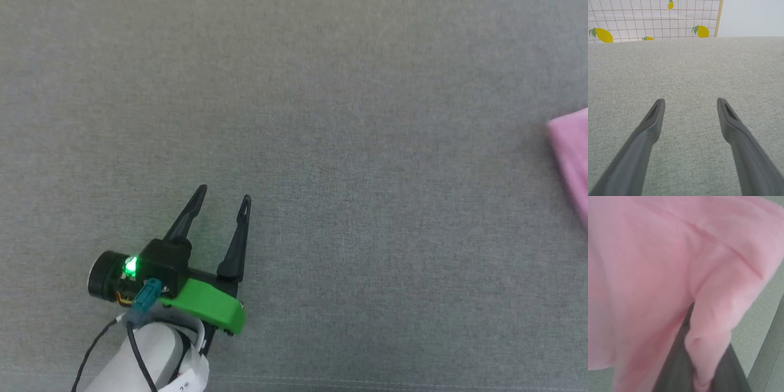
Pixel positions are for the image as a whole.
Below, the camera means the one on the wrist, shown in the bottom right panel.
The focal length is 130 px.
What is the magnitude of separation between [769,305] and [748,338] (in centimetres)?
7.5

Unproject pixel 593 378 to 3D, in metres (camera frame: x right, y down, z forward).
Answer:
(-0.092, 0.085, 0.137)

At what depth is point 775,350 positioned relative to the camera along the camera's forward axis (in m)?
0.304

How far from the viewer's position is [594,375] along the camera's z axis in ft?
0.447

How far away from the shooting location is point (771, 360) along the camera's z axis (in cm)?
29.9

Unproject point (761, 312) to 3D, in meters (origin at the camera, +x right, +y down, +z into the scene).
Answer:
(0.136, 0.033, 0.231)

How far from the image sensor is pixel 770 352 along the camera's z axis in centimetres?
30.4

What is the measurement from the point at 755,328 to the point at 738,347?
46 mm

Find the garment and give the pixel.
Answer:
(617,277)

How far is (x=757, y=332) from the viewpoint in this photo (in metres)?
0.235

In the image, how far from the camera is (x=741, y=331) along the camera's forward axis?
0.216 meters

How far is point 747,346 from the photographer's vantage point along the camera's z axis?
0.229m

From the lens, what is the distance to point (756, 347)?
0.781 ft
